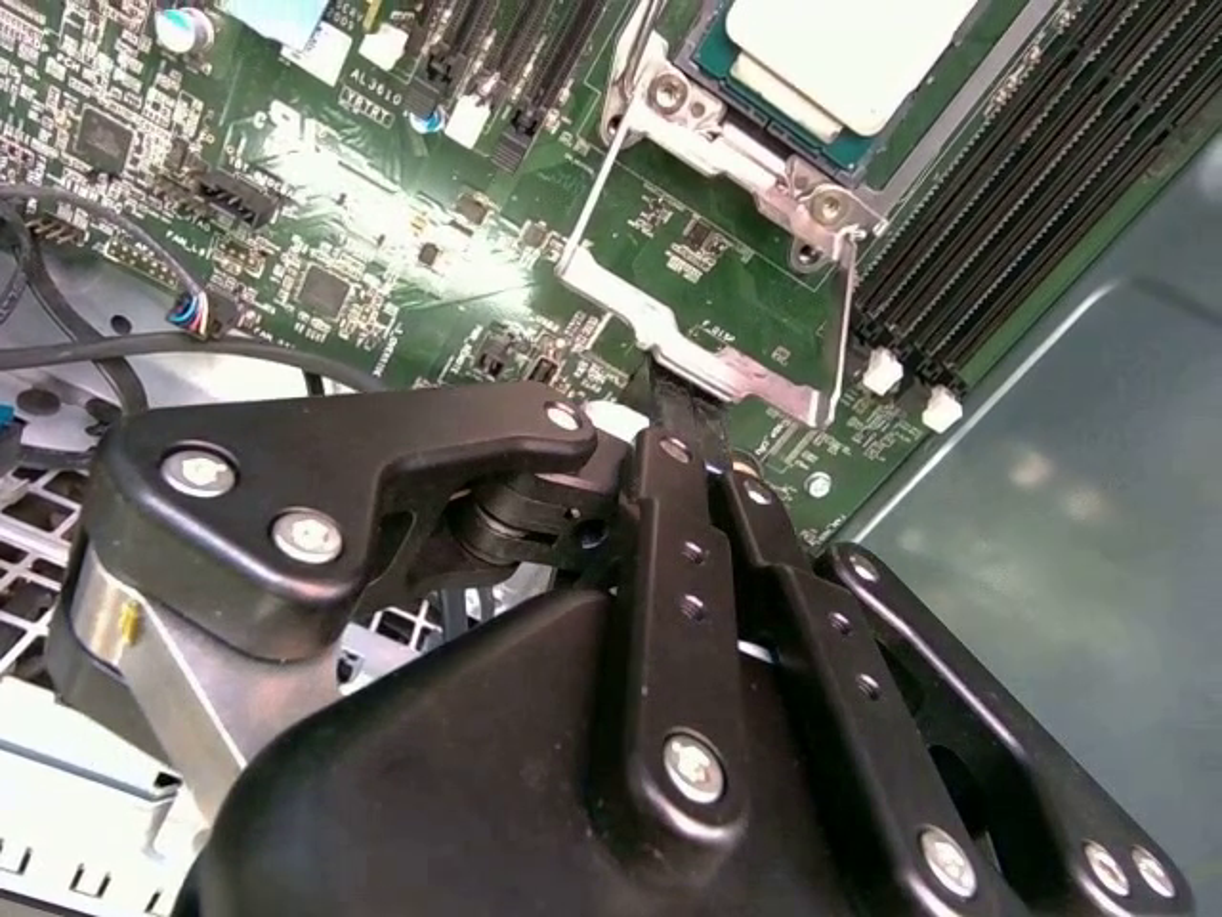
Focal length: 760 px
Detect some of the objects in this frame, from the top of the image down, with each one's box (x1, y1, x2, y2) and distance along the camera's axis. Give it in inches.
- black expansion slot: [493, 0, 605, 172]; 6.6 in
- green motherboard: [0, 0, 1220, 546]; 7.2 in
- black expansion slot: [855, 0, 1222, 392]; 6.7 in
- black expansion slot: [405, 0, 500, 117]; 6.2 in
- black memory slot: [487, 0, 554, 107]; 6.5 in
- black memory slot: [899, 2, 1172, 353]; 6.8 in
- black memory slot: [859, 2, 1127, 325]; 7.3 in
- black memory slot: [909, 4, 1220, 357]; 6.8 in
- black memory slot: [941, 48, 1222, 373]; 6.7 in
- black cable: [0, 183, 204, 296]; 7.0 in
- black cable: [25, 245, 149, 413]; 7.8 in
- black cable: [19, 443, 94, 472]; 8.1 in

